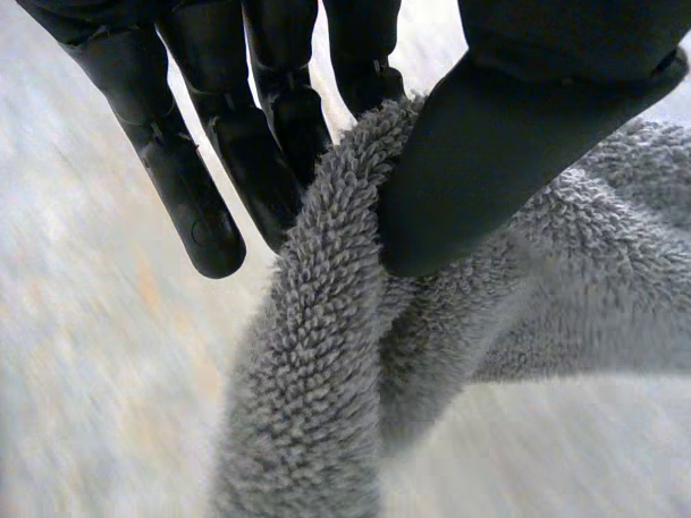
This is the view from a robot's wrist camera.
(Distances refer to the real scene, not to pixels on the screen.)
(1) distance the point at x=486, y=424 and the point at x=667, y=442
Solution: approximately 25.0 cm
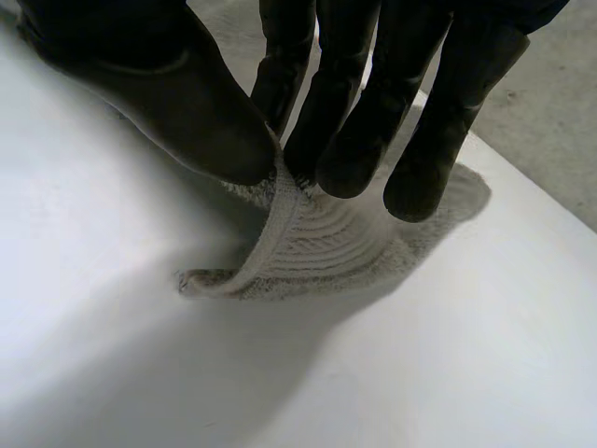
(2) distance the point at x=65, y=154 and the point at x=573, y=406
Solution: approximately 35.8 cm
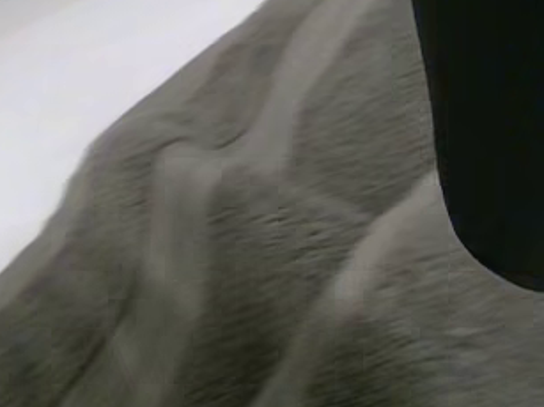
(3) distance the point at x=36, y=200 and the point at x=48, y=135
Solution: approximately 6.7 cm
